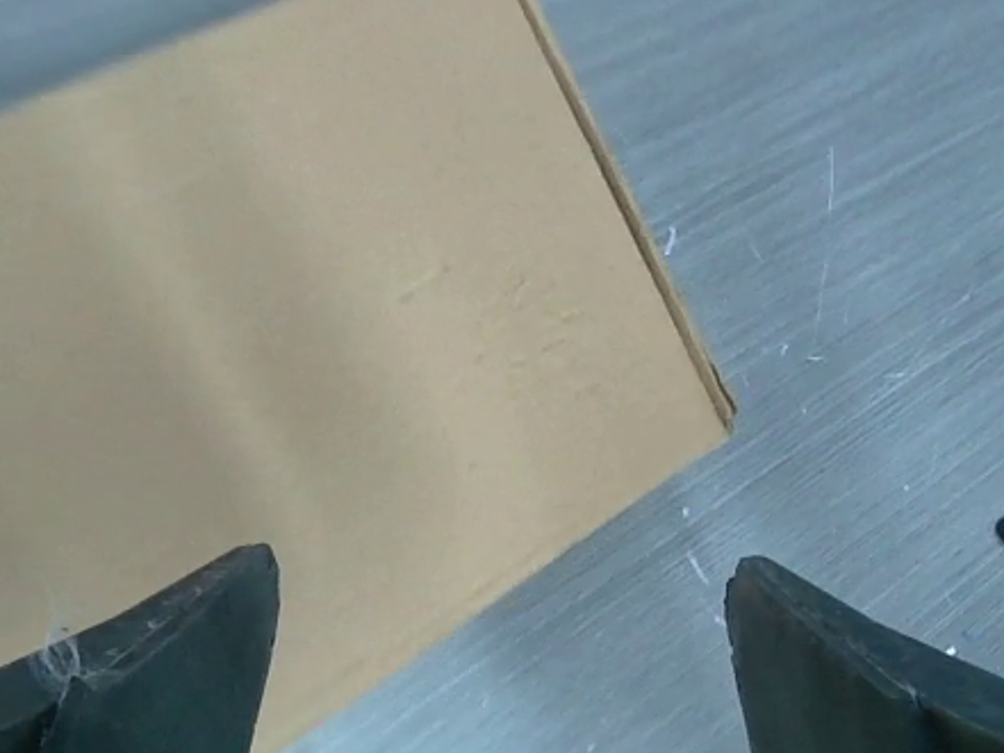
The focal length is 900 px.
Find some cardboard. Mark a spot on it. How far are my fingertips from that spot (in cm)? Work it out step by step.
Where the fingertips would meet: pixel (493, 560), depth ≈ 14.9 cm
Cardboard: pixel (306, 283), depth ≈ 24.6 cm
Ahead = object depth - fingertip depth = 24.6 - 14.9 = 9.7 cm
Right of the fingertips ≈ -5.3 cm
Down from the fingertips ≈ -6.6 cm
Straight-line distance = sqrt(ahead^2 + right^2 + down^2) = sqrt(9.7^2 + (-5.3)^2 + (-6.6)^2) = 12.9 cm
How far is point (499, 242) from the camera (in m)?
0.269
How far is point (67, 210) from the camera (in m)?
0.221
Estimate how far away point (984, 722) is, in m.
0.077
